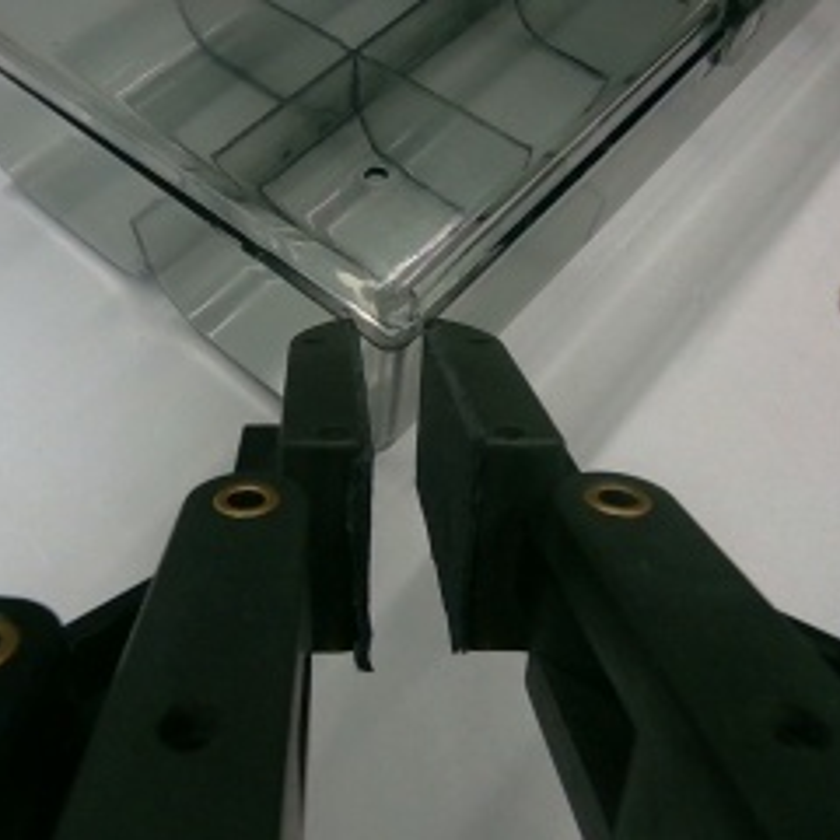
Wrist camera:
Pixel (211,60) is 0.000 metres above the tabletop.
